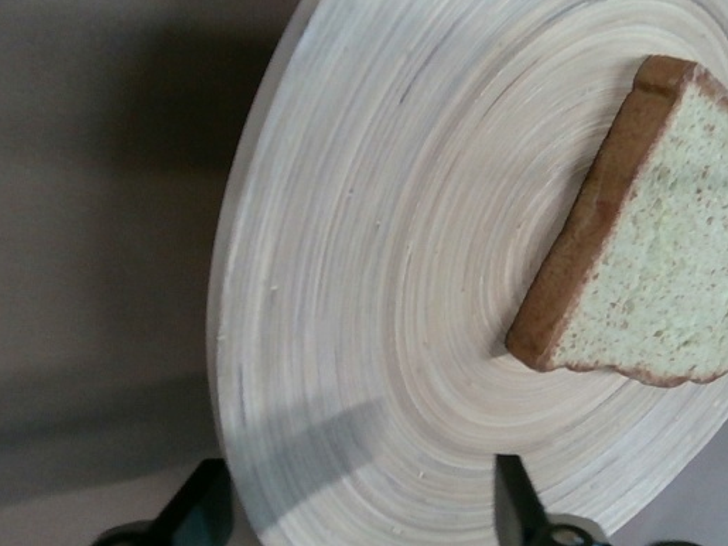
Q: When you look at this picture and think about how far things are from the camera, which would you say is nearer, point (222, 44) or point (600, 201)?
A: point (222, 44)
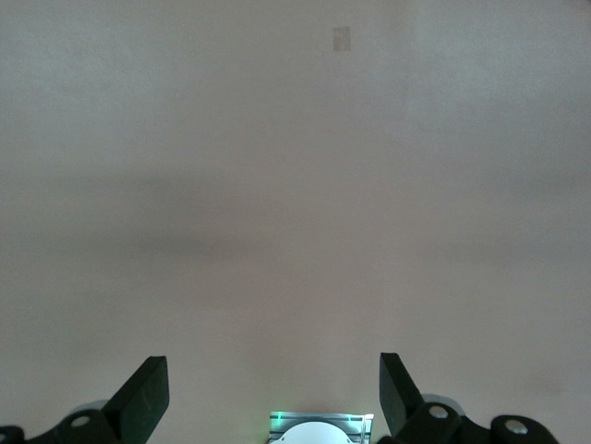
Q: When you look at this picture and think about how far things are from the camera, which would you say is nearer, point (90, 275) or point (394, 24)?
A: point (394, 24)
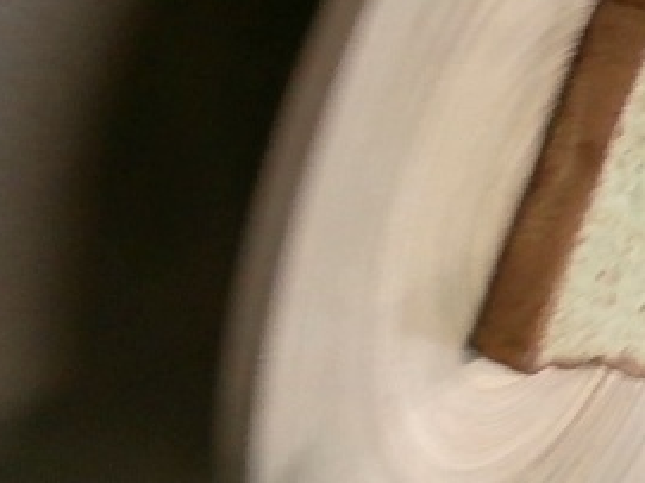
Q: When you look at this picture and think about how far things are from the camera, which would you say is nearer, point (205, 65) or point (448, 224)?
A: point (205, 65)
